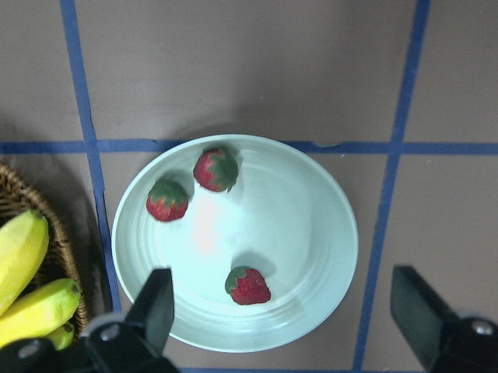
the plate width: 19 centimetres
